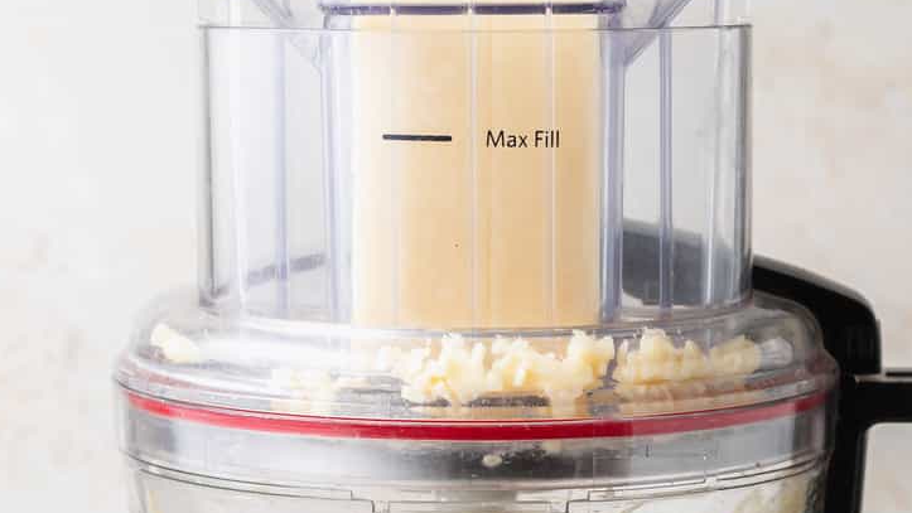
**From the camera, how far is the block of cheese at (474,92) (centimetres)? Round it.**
86 centimetres

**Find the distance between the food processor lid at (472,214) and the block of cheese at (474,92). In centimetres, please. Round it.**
3 centimetres

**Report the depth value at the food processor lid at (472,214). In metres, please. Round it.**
0.86 metres

